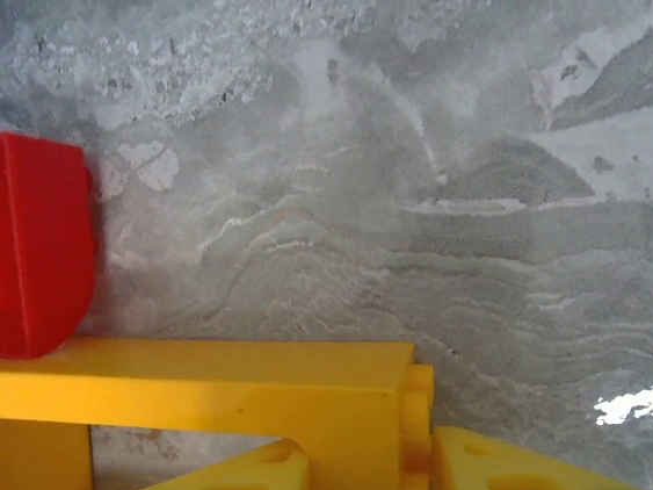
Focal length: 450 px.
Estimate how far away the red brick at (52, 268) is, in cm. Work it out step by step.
Real span: about 4.8 cm
Edges: (52, 141), (52, 352)
Span in pixels = 352 - 141 = 211 px
Depth = focal length * real span / span in pixels = 450 * 4.8 / 211 = 10.2 cm
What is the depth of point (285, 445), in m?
0.083
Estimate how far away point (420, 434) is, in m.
0.079
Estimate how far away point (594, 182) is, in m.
0.092
